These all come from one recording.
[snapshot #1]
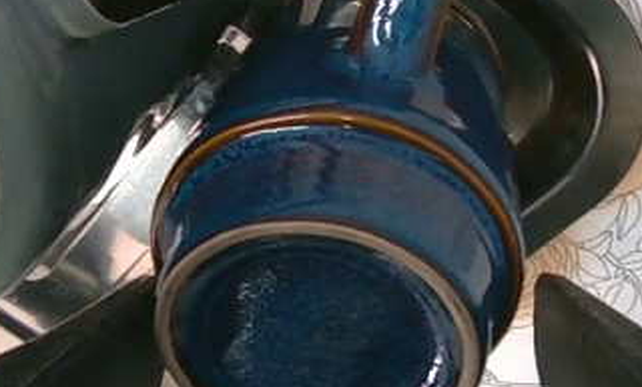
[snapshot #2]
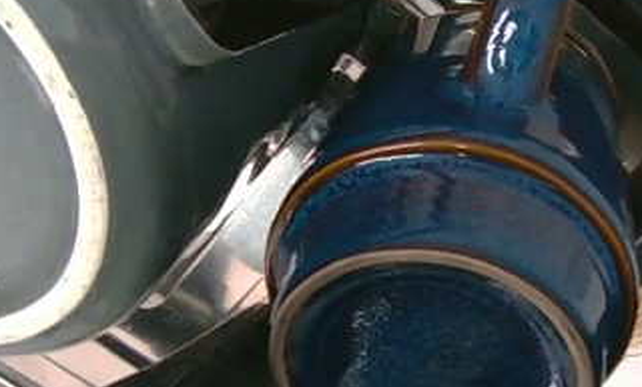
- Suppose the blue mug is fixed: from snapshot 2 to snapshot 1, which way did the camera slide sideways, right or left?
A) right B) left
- A) right
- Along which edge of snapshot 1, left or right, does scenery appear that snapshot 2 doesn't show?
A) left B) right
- B) right
